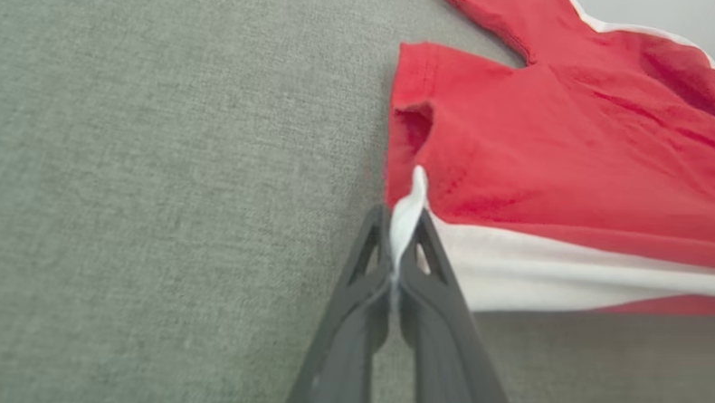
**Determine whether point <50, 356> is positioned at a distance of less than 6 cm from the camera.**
No.

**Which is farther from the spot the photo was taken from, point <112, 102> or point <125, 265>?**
point <112, 102>

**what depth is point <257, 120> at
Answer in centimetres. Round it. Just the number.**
17

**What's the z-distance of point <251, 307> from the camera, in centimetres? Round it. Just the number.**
13

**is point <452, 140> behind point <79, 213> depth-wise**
Yes.

